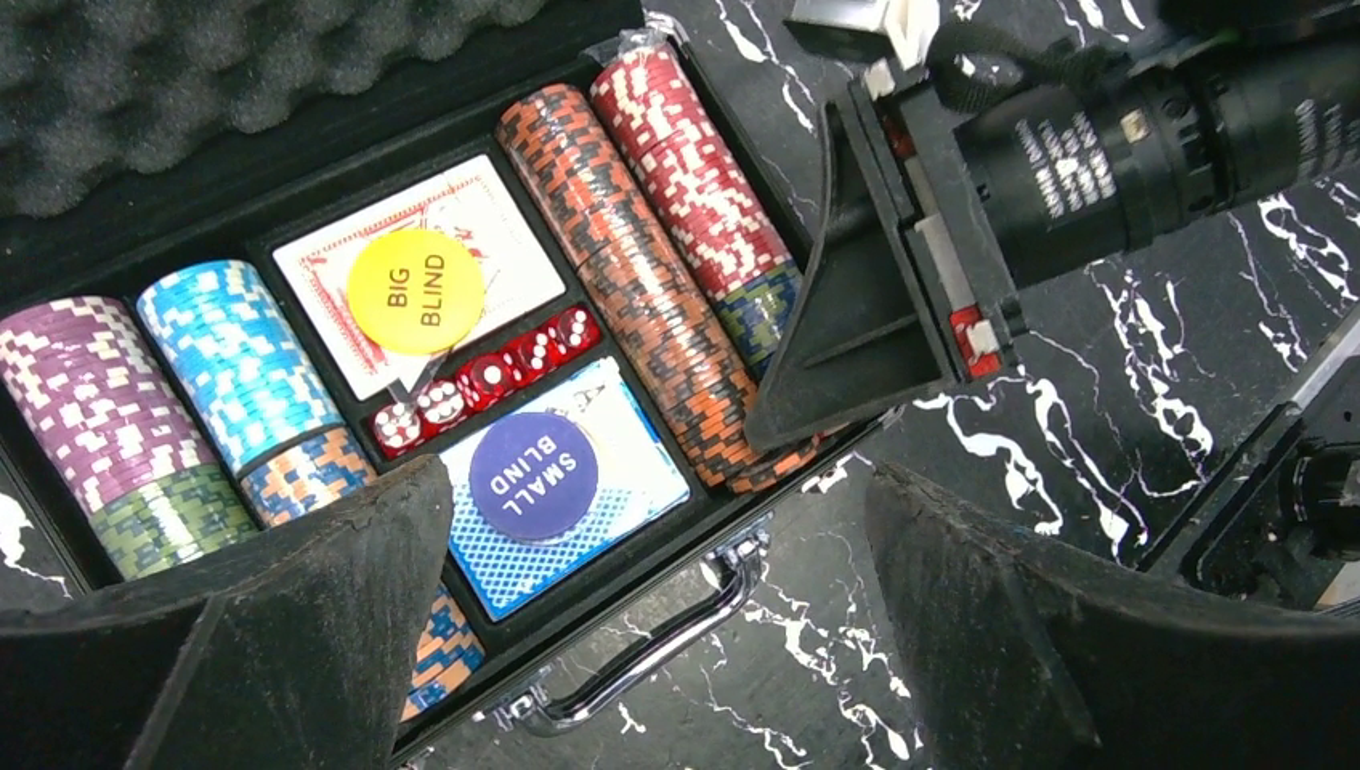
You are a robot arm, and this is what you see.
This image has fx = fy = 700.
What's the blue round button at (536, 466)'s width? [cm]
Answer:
~4.7 cm.
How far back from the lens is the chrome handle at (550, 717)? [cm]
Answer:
~27.1 cm.
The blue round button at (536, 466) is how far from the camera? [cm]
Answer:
~25.7 cm.
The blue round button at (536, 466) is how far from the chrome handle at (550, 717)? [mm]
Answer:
~101 mm.
